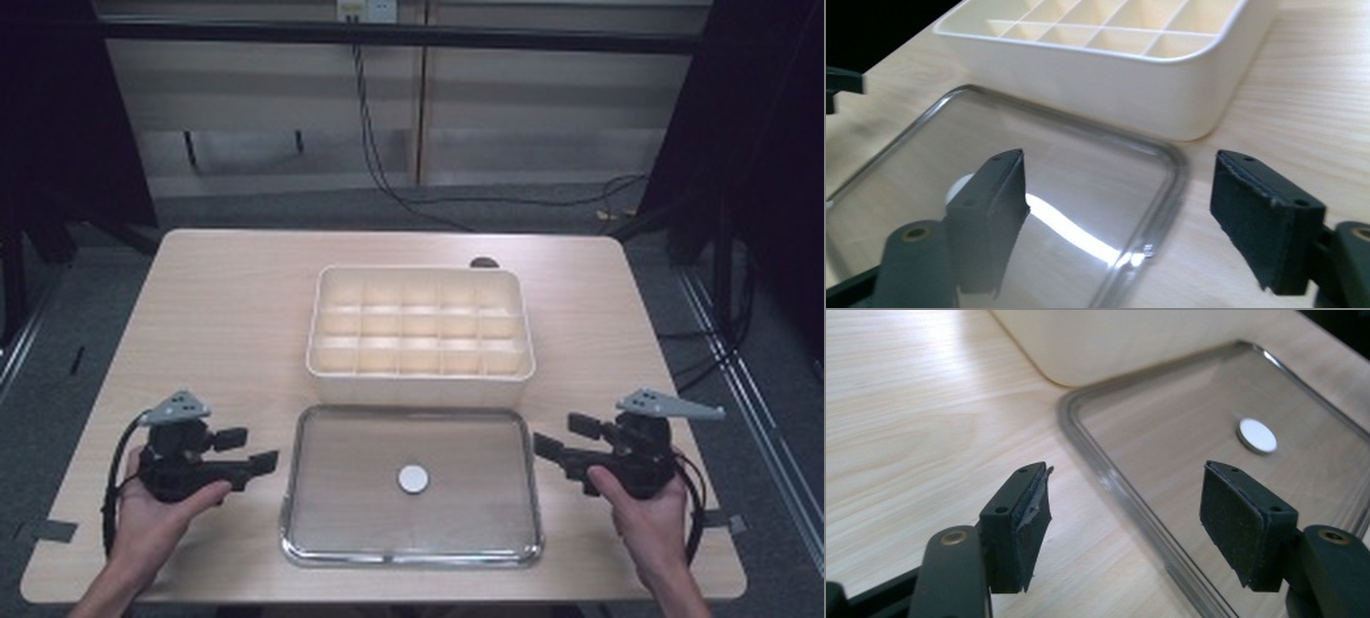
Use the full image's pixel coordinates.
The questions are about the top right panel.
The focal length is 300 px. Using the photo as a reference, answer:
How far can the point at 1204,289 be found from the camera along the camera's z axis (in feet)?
0.511

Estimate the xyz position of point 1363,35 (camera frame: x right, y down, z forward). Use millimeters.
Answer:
(201, -90, 232)

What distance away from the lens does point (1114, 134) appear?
241 mm

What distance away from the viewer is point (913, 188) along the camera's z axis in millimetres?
275

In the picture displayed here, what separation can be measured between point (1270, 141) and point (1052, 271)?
0.161 m

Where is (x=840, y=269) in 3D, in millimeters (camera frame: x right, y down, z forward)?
(-207, 93, 238)

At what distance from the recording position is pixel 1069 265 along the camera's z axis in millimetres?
185

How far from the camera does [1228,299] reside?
0.494ft

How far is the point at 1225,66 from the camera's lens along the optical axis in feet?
0.595

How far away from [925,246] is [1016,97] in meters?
0.267

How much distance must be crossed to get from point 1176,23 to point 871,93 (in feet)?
1.472

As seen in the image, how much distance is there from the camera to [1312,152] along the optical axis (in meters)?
0.185

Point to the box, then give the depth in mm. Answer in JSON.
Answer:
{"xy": [1125, 72], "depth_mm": 182}

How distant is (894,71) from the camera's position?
46.6 centimetres

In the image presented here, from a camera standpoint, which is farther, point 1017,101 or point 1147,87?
point 1017,101

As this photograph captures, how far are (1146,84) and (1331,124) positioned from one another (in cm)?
12.2

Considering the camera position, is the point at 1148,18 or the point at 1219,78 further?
the point at 1148,18

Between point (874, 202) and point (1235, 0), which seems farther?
point (874, 202)
